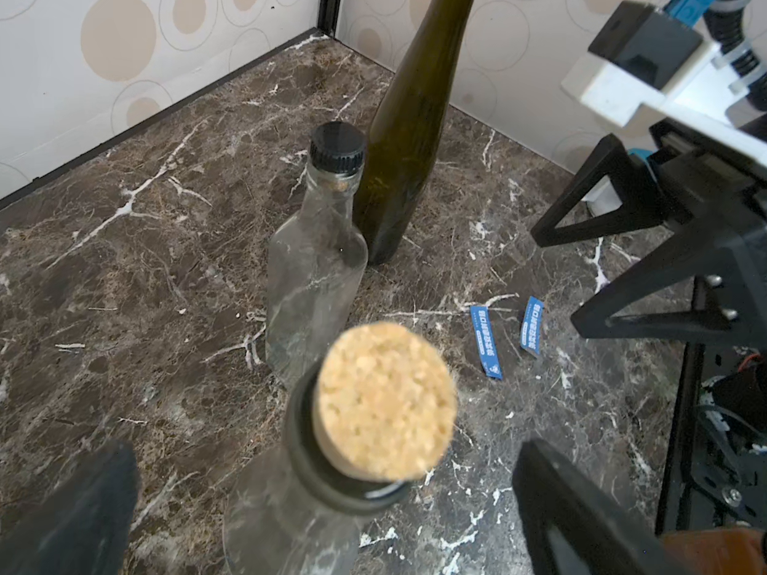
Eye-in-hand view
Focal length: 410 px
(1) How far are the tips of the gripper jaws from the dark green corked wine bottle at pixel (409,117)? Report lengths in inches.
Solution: roughly 11.8 inches
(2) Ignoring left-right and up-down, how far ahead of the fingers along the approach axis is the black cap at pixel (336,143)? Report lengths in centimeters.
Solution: roughly 13.6 centimeters
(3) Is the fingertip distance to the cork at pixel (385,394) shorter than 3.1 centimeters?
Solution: no
